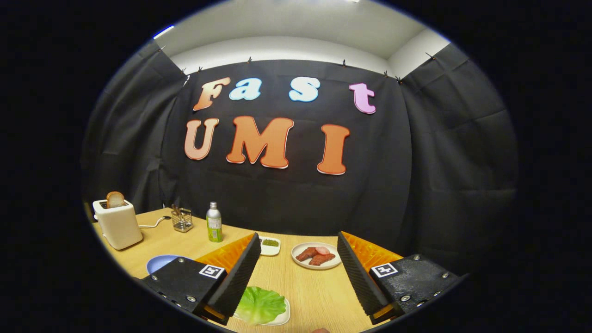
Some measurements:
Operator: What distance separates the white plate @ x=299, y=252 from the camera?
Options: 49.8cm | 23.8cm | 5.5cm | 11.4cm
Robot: 49.8cm
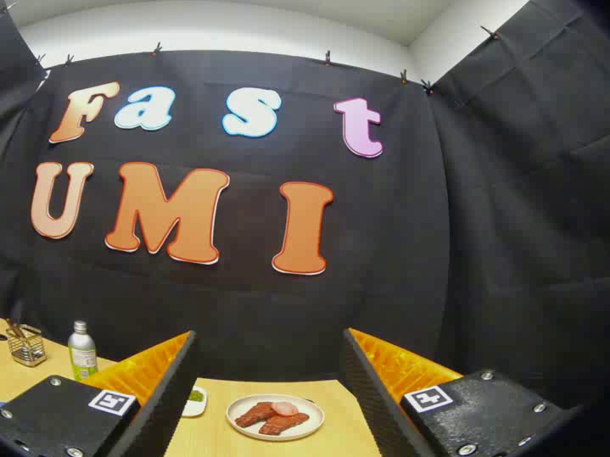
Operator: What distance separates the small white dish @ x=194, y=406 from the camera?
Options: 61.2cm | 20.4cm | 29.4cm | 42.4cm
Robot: 42.4cm
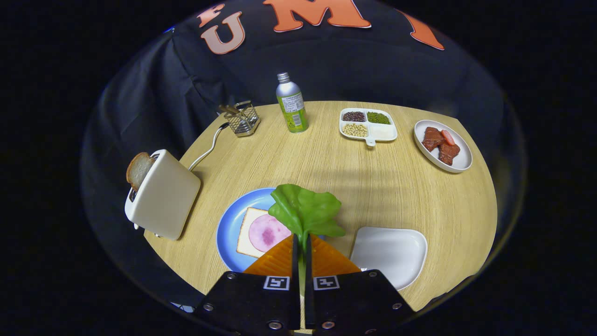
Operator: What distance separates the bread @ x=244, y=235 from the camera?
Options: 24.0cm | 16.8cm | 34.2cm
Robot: 24.0cm
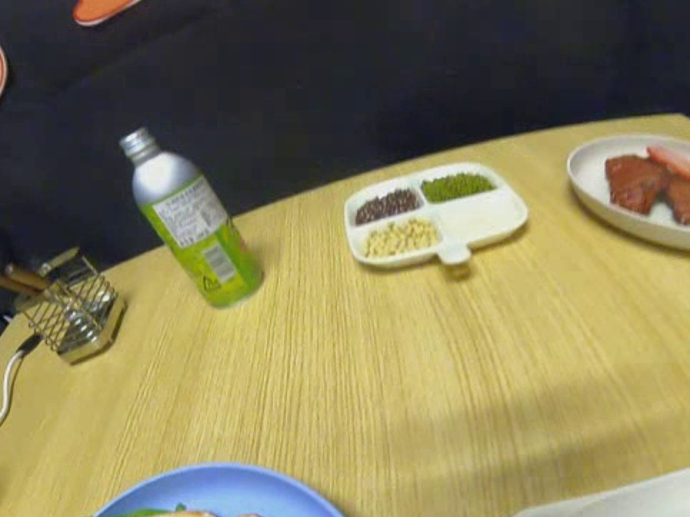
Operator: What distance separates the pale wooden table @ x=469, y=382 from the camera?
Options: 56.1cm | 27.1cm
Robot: 27.1cm
